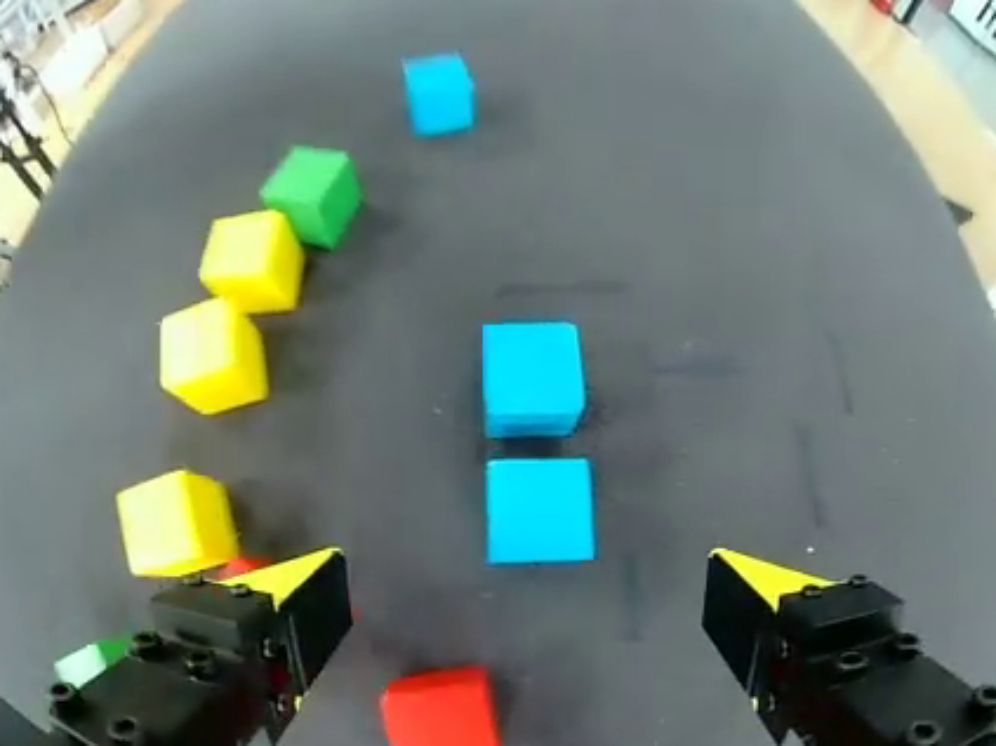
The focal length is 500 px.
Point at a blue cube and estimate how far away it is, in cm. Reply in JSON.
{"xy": [540, 511], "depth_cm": 13.9}
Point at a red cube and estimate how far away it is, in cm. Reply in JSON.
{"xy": [443, 728], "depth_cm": 11.3}
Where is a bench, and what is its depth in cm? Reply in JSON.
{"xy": [766, 189], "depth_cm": 23.8}
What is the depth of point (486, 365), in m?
0.154
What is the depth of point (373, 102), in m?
0.237
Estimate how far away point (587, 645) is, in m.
0.152
